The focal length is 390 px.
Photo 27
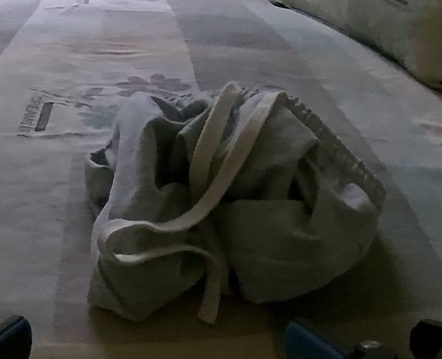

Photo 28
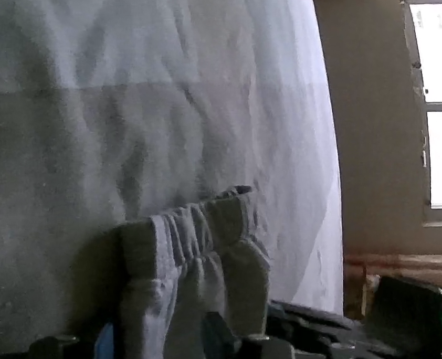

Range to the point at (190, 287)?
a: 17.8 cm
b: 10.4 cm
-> a
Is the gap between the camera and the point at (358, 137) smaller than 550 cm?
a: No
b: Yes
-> b
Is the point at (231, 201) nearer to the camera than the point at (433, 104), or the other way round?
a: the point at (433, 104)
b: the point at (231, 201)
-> b
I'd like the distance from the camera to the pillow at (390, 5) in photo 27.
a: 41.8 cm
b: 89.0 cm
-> b
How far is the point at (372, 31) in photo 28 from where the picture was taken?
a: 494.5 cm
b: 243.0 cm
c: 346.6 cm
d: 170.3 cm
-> b
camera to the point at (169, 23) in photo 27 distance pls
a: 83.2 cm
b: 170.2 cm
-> a
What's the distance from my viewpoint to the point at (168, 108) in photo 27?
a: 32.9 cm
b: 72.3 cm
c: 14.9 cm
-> a
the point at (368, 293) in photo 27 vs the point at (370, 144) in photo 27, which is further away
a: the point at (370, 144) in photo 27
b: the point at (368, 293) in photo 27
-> a
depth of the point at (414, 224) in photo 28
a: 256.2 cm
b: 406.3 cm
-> a
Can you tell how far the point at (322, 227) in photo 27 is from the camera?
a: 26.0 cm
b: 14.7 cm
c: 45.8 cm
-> a
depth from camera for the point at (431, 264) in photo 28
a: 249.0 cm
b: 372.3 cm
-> a
